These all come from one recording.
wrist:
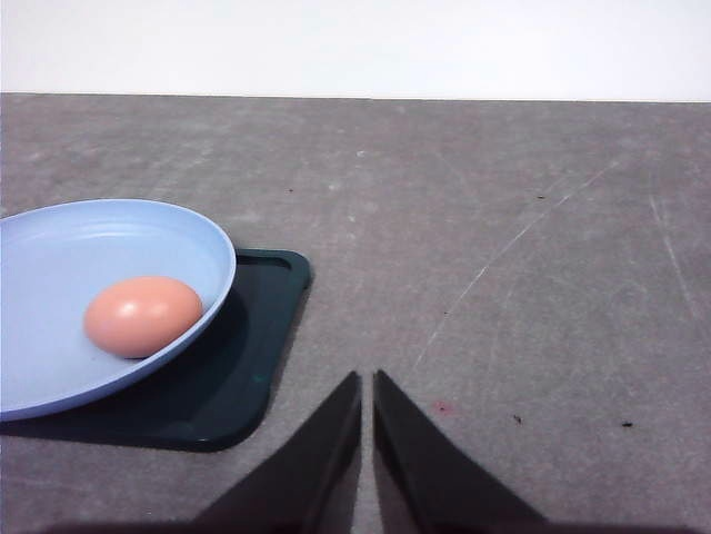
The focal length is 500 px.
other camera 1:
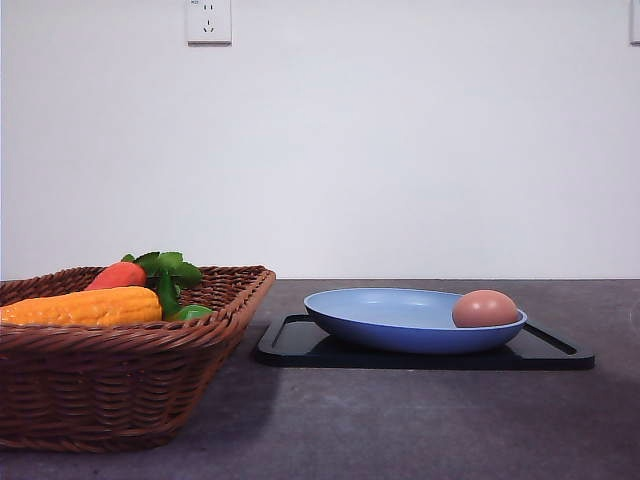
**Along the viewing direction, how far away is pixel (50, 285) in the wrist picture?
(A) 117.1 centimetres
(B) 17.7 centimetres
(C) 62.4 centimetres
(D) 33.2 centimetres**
(D)

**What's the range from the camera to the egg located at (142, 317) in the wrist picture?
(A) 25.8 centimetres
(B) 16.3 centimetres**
(A)

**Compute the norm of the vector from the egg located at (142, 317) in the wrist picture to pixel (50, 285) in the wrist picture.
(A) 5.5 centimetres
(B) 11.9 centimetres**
(B)

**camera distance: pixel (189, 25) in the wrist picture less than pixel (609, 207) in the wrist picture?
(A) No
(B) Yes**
(A)

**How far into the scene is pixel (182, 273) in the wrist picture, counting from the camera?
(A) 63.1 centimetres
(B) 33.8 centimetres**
(B)

